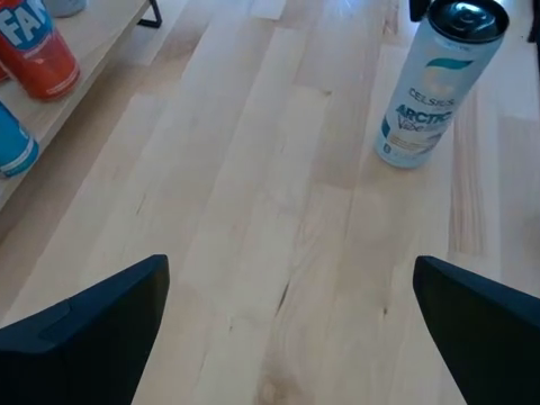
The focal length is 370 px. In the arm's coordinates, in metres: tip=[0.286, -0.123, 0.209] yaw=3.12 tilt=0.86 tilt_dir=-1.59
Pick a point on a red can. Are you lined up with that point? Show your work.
Red can: at (11, 23)
Going straight down, the gripper lands at: (270, 359)
Offset right in the picture ≈ -0.220 m
Offset up in the picture ≈ 0.249 m
Picture right, in the arm's axes = (cos(yaw), sin(yaw)) = (cos(3.12), sin(3.12)) = (-1.000, 0.022)
Picture up, in the arm's axes = (-sin(yaw), cos(yaw)) = (-0.022, -1.000)
Move = offset right × picture right + offset up × picture up = -0.220 × (-1.000, 0.022) + 0.249 × (-0.022, -1.000) = (0.215, -0.254) m
Target = tip + move = (0.286, -0.123) + (0.215, -0.254) = (0.501, -0.377) m
Length of the move = √(0.215² + (-0.254)²) = 0.333 m
Lined up (within 0.02 m)? 0.333 ≥ 0.02, so no
